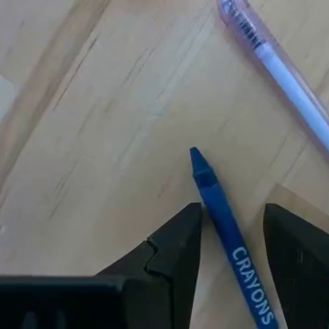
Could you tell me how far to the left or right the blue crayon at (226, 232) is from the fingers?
Left 0.2 in.
